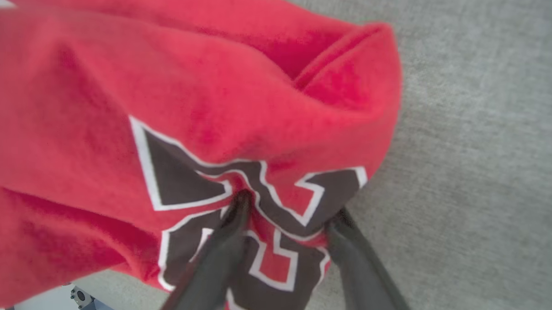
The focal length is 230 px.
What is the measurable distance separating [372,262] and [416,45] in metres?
0.074

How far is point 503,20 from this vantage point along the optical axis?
0.069 meters

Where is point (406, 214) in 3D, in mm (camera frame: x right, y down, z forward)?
(51, 23, 85)

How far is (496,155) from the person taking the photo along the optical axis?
0.240 ft

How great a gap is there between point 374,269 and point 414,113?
0.181 ft

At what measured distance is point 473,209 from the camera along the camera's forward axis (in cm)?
7.7

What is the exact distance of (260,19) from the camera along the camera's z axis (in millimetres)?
90

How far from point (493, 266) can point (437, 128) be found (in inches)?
2.28

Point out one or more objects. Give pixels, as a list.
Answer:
- garment [171,107]

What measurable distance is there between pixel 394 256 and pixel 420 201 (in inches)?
1.03

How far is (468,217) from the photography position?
0.256 ft

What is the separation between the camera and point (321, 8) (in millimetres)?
86

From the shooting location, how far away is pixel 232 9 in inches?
3.60

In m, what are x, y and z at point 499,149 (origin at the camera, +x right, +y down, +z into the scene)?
(0.076, -0.002, 0.073)

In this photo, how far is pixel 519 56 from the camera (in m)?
0.069
